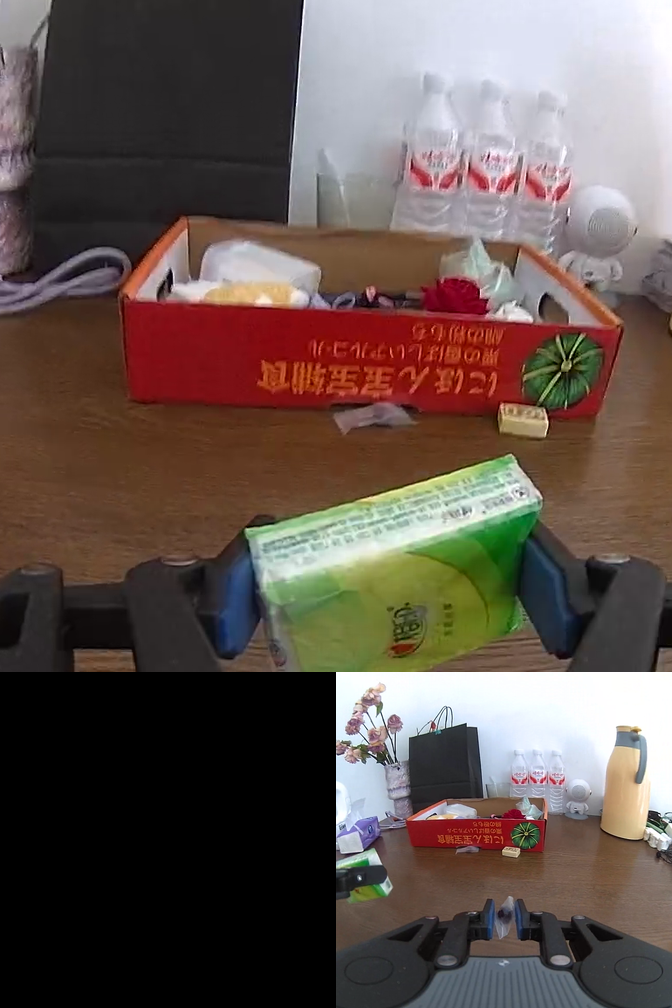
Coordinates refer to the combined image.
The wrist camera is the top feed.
Now find how far point column 155, row 4 is from the black paper bag located at column 173, row 92.

89mm.

Now find how far the red cardboard box located at column 366, row 376 is from the green tissue pack located at column 400, row 585.

292mm.

Now find how far point column 54, row 366 is from point column 44, row 78.

296mm.

Now find how far point column 604, row 254 is from point column 107, row 94.

550mm.

